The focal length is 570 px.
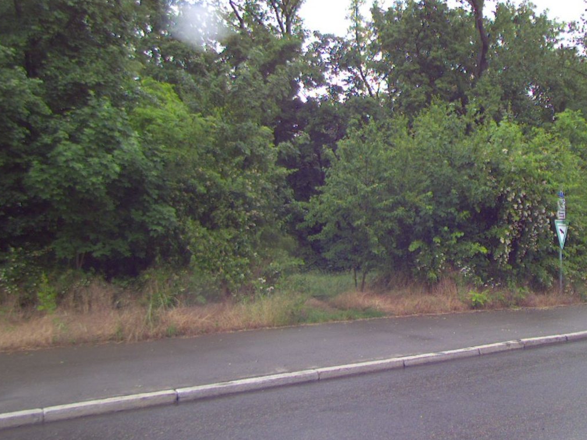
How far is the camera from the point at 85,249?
12873 millimetres

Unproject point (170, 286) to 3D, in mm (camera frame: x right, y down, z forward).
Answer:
(-2403, 1273, 11864)

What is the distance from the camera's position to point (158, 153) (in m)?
12.0

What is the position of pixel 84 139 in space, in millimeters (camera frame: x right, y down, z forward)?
(-3570, -1334, 10553)

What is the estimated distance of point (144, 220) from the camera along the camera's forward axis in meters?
11.3

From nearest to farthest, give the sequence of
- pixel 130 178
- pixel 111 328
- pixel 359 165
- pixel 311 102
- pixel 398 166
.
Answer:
pixel 111 328 < pixel 130 178 < pixel 398 166 < pixel 359 165 < pixel 311 102

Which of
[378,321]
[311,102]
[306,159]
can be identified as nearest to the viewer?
[378,321]

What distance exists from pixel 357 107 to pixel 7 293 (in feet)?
59.0

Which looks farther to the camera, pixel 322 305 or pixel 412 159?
pixel 412 159

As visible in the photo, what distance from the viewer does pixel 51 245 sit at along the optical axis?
11283 millimetres

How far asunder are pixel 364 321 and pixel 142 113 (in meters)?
6.29

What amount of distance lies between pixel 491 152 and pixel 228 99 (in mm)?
6379

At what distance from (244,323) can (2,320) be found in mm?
3991

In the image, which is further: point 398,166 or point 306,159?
point 306,159

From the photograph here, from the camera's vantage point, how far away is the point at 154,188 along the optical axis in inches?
460

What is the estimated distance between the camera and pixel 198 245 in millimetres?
12053

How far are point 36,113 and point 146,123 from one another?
6.43 feet

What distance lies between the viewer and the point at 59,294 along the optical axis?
1140cm

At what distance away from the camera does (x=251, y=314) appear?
10.9 metres

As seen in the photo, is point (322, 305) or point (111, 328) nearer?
point (111, 328)

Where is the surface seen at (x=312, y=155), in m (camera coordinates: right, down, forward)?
(1.09, -3.29, 30.79)

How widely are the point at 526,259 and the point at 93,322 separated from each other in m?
10.4

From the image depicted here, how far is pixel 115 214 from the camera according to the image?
11547 millimetres
